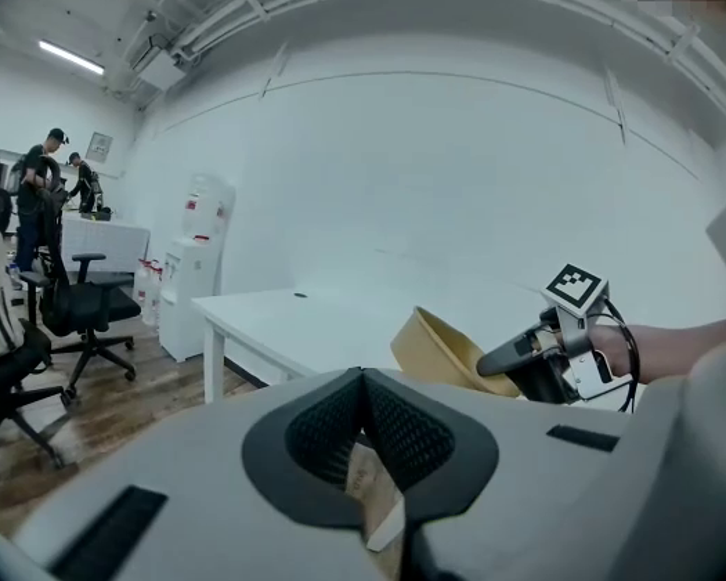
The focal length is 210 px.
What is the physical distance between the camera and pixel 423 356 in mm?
177

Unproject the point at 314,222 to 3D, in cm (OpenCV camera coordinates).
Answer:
(-27.6, -38.7, 112.6)

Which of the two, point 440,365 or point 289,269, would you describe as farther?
point 289,269

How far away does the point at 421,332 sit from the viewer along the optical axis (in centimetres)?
18.3

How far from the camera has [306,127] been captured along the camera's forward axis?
3.668 ft

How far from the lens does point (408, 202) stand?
3.177ft

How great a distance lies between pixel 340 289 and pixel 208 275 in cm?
104.7

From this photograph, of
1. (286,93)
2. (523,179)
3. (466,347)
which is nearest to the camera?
(466,347)

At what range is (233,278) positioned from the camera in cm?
134.5

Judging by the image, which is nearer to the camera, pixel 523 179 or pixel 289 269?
pixel 523 179

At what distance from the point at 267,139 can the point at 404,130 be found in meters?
0.998

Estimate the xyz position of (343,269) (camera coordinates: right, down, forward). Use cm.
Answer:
(-10.2, -11.2, 108.8)

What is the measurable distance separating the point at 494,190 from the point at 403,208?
0.462 meters

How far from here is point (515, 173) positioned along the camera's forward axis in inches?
31.47

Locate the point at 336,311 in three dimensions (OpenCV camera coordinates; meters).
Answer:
(-0.118, 0.097, 0.934)

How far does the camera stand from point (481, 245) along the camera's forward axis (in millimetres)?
881

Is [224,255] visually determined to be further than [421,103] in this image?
Yes

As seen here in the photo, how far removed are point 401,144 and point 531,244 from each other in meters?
0.832

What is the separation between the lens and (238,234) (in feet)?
4.314

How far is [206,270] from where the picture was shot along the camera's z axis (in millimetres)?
1304

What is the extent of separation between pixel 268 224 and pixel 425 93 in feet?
4.132

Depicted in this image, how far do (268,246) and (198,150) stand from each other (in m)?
1.567

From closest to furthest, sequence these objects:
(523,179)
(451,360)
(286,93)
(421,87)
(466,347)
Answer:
(451,360) < (466,347) < (523,179) < (421,87) < (286,93)
